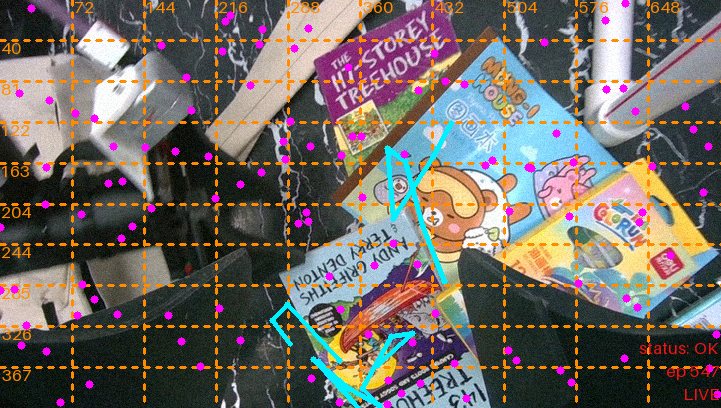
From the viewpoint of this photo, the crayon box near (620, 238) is 11 inches away.
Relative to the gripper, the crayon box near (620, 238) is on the right.
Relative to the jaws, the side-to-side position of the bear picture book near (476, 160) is 4 inches right.
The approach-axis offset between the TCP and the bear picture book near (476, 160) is 5 inches.
